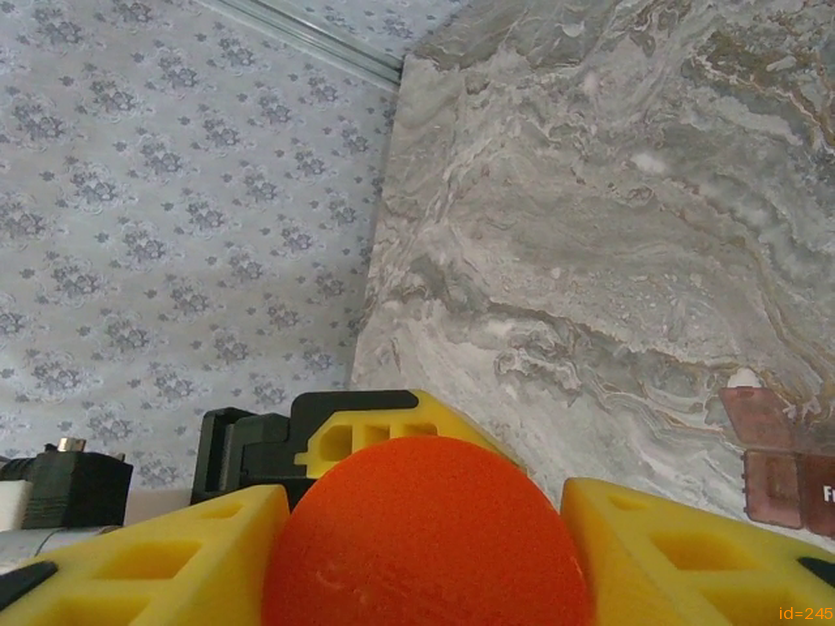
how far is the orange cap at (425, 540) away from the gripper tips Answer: Close to 0.02 m.
